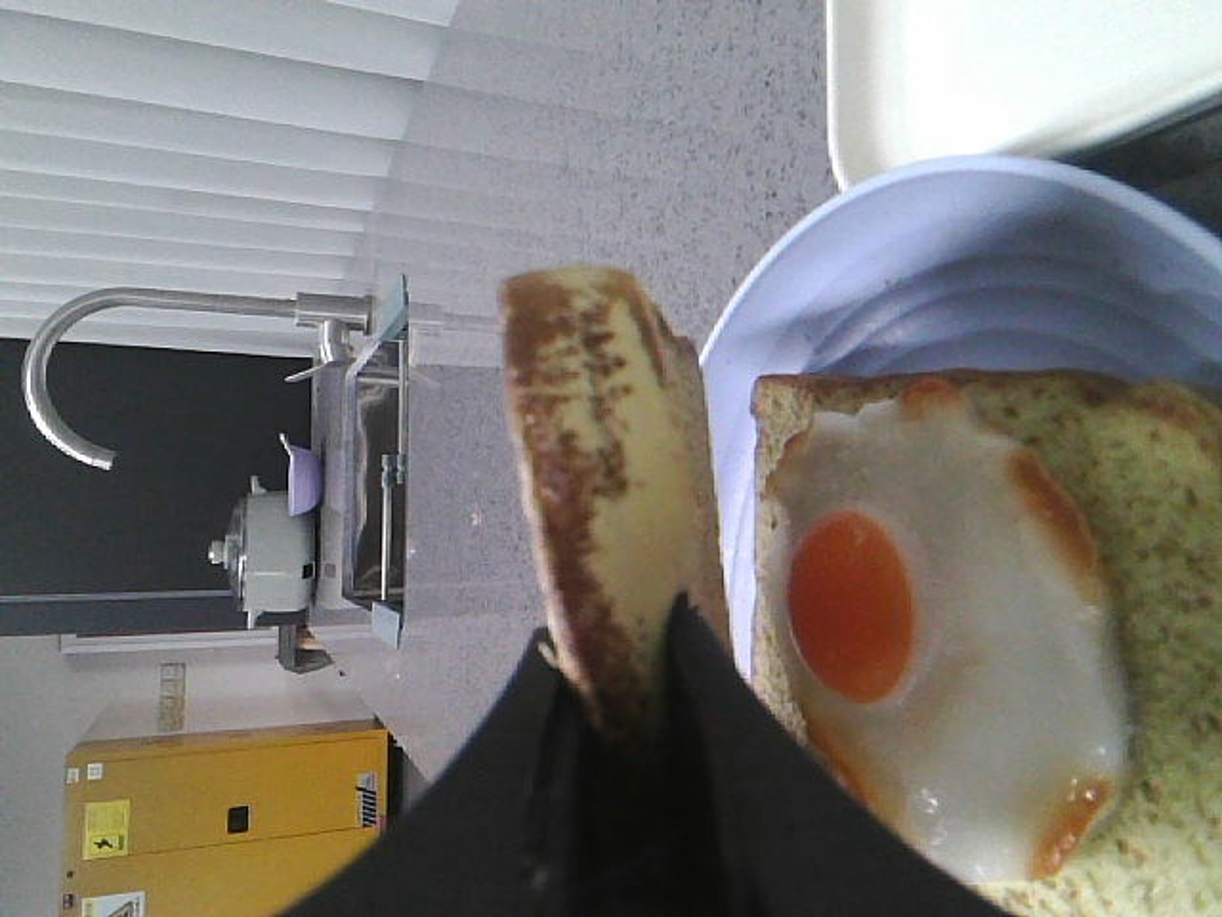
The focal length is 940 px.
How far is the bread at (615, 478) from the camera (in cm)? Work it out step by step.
Real size ≈ 5.4 cm
Edges: (588, 267), (650, 737)
Size in pixels = √((650 - 588)² + (737 - 267)²) = 474 px
Depth = focal length · real size / size in pixels = 940 · 5.4 / 474 = 10.7 cm
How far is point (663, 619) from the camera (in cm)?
10.4
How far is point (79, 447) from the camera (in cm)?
105.0
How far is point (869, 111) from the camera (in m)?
0.242
